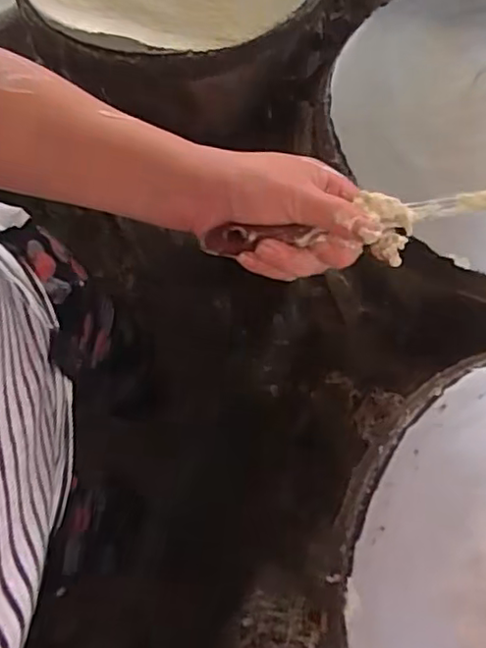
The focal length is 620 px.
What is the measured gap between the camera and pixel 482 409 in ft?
1.613

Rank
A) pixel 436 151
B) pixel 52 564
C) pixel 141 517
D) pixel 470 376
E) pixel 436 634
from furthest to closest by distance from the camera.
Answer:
pixel 141 517
pixel 52 564
pixel 436 151
pixel 470 376
pixel 436 634

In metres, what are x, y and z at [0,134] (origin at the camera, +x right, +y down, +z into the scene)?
(-0.153, -0.121, 0.380)

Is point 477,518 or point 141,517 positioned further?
point 141,517

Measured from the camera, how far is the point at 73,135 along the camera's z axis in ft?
1.244

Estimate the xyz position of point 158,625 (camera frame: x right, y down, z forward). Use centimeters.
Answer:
(-14.7, 52.1, 123.8)

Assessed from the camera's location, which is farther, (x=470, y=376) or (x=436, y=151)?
(x=436, y=151)

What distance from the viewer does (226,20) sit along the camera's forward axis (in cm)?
61.4

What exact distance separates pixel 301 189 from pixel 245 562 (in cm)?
102.6

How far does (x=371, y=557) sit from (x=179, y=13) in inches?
21.24

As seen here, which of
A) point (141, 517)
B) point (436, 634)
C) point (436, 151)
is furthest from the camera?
point (141, 517)

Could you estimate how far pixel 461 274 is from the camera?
1.761 feet

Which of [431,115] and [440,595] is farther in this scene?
[431,115]

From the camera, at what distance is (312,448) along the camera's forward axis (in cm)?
129.1

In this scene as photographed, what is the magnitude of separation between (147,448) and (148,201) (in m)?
0.932

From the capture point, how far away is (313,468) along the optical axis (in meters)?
1.275

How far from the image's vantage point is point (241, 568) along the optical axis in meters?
1.250

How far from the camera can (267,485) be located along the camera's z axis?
1.271m

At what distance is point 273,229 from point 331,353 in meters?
1.013

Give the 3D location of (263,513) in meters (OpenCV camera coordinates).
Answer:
(0.043, 0.345, 1.263)

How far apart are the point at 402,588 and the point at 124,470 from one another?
85.5 centimetres

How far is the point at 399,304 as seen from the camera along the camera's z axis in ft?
2.282

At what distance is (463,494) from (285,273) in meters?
0.221
